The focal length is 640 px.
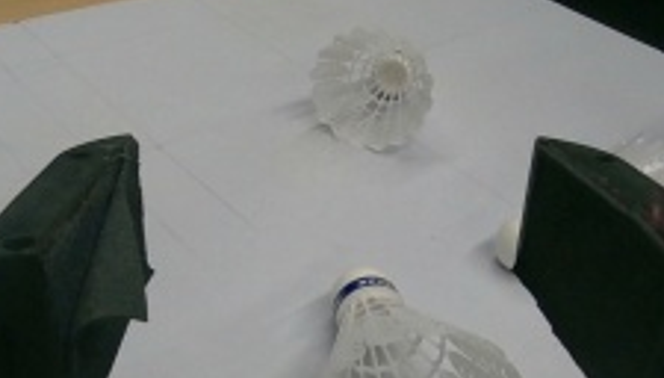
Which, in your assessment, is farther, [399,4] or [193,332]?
[399,4]

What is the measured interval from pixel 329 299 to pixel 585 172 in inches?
6.69

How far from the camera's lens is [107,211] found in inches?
3.61

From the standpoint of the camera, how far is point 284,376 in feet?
0.731

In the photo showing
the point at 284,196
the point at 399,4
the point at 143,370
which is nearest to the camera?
the point at 143,370

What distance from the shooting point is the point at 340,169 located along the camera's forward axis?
327mm

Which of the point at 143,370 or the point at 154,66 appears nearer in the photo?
the point at 143,370

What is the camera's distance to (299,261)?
10.60 inches

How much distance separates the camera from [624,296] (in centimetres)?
8.6

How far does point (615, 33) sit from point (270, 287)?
1.373ft

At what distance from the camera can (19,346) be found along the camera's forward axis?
2.88 inches

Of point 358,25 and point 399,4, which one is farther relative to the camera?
point 399,4

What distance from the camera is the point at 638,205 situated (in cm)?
8.7

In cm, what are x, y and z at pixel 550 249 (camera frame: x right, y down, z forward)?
(3.5, 1.0, 10.3)

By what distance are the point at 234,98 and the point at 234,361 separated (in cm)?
17.9

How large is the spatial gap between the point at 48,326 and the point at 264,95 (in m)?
0.305

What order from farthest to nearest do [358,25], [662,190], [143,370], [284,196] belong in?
[358,25], [284,196], [143,370], [662,190]

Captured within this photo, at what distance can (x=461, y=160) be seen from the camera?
35.5 centimetres

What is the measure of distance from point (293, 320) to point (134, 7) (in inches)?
10.92

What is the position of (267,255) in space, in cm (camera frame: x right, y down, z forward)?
(-2.8, 2.8, 26.9)

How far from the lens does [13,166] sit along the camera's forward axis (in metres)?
0.283

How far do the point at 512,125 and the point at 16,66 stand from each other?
0.288 meters

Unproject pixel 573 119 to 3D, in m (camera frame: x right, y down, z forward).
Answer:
(0.153, -0.044, 0.417)
